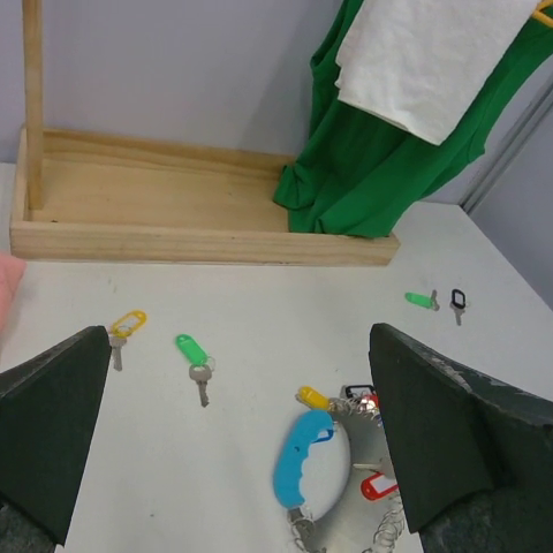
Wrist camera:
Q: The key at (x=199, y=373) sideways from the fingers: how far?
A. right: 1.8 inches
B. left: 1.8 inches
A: B.
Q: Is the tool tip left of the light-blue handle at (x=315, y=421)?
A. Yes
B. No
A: A.
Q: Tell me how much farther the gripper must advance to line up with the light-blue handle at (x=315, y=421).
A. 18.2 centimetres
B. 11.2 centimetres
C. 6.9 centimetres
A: B.
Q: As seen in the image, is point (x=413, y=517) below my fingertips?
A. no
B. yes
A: B.
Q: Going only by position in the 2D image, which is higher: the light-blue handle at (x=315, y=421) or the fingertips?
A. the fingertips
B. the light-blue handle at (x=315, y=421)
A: A.
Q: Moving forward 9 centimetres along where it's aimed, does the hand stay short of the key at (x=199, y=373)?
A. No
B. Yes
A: B.
